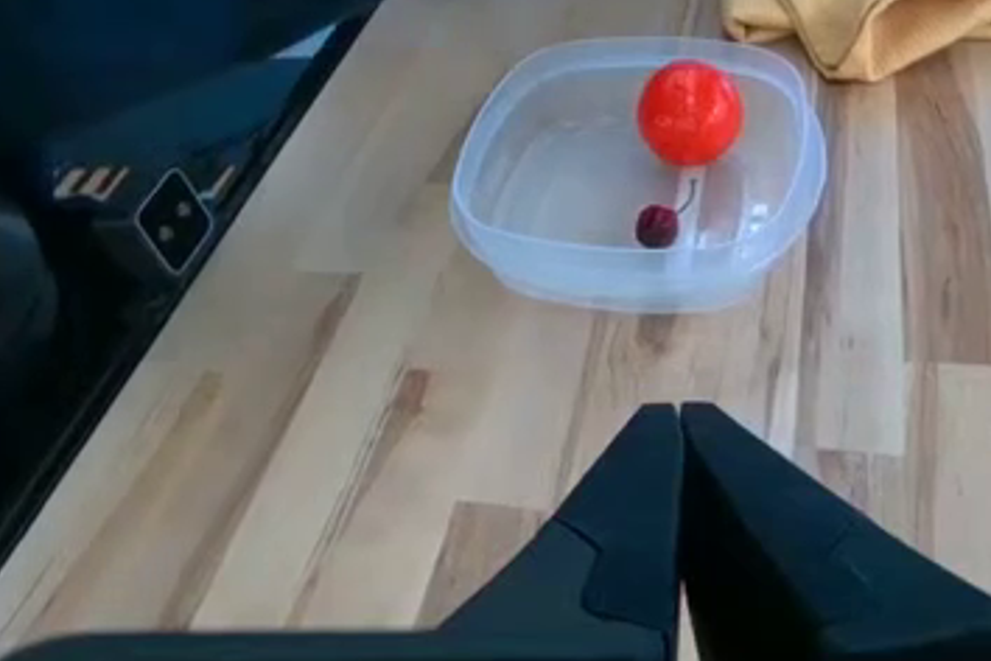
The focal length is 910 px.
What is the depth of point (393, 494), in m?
0.381
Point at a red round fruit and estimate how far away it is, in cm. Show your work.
Location: (690, 105)
Edge pixels: (690, 60), (690, 163)
Size in pixels = 163 - 60 = 103 px
Physical size: about 5.3 cm
Depth = focal length * physical size / size in pixels = 910 * 5.3 / 103 = 46.8 cm
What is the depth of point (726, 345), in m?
0.417
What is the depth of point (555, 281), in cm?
43.0
